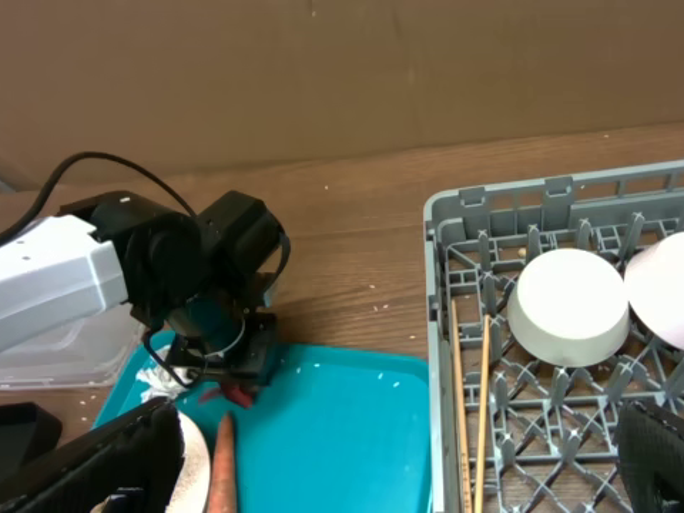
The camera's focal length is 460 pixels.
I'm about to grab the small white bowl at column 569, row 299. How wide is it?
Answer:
10.7 cm or so.
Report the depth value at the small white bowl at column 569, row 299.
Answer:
Estimated at 42.8 cm.
